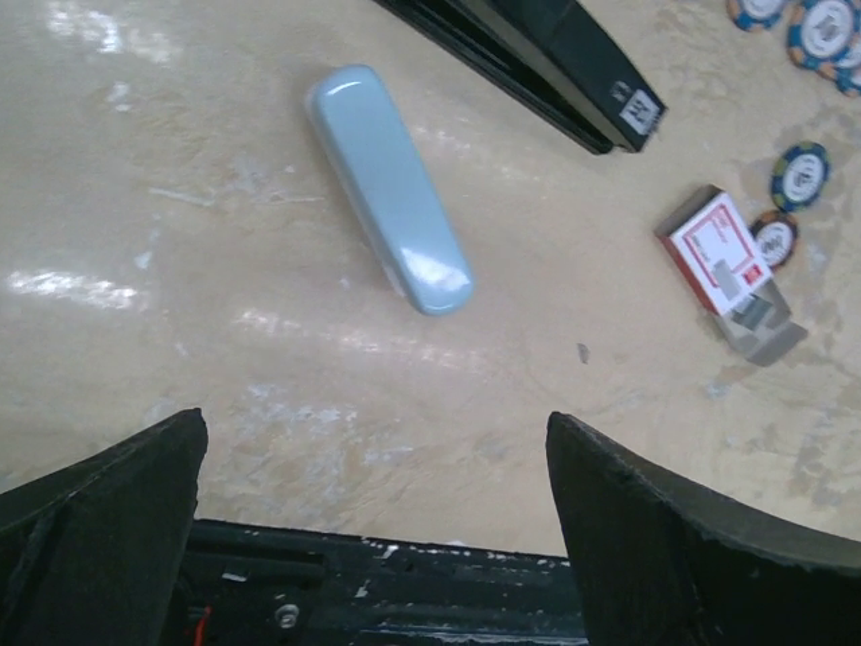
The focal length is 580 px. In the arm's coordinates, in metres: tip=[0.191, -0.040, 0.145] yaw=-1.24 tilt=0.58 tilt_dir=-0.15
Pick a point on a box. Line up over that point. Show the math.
Box: pixel (705, 236)
Where the gripper would land: (301, 286)
Offset right in the picture ≈ 0.214 m
Offset up in the picture ≈ 0.019 m
Picture right, in the arm's axes = (cos(yaw), sin(yaw)) = (cos(-1.24), sin(-1.24)) = (0.325, -0.946)
Picture up, in the arm's axes = (-sin(yaw), cos(yaw)) = (0.946, 0.325)
Move = offset right × picture right + offset up × picture up = 0.214 × (0.325, -0.946) + 0.019 × (0.946, 0.325) = (0.088, -0.196) m
Target = tip + move = (0.191, -0.040) + (0.088, -0.196) = (0.279, -0.236) m
Distance to move = √(0.088² + (-0.196)²) = 0.215 m
Lined up to begin with (within 0.02 m)? 0.215 ≥ 0.02, so no
